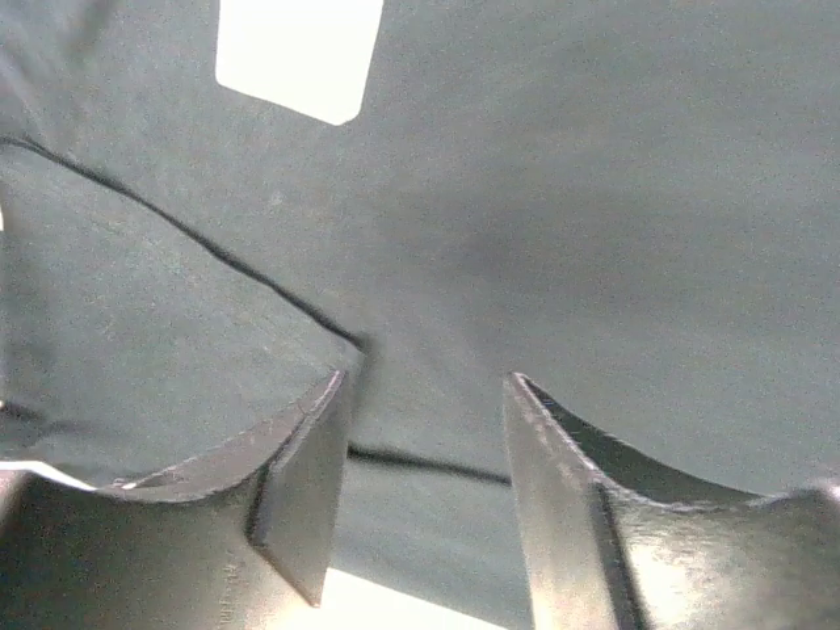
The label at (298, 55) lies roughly 12 cm from the fingertips.
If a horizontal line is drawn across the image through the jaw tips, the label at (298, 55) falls above it.
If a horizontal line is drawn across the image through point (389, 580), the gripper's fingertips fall above it.
